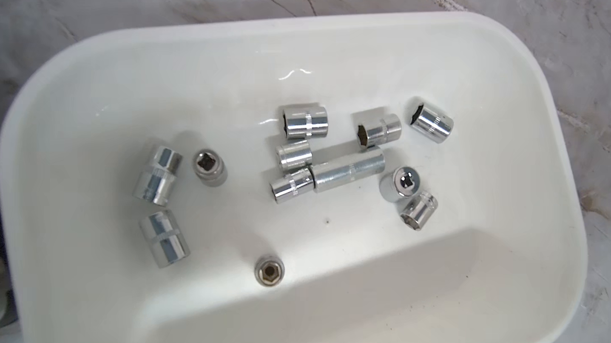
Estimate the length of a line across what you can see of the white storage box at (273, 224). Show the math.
Actual size ≈ 24.1 cm
Edges: (12, 273), (571, 169)
Apparent size = √((571 - 12)² + (273 - 169)²) = 569 px
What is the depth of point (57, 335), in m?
0.108
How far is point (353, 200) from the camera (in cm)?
18.7
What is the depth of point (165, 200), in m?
0.156
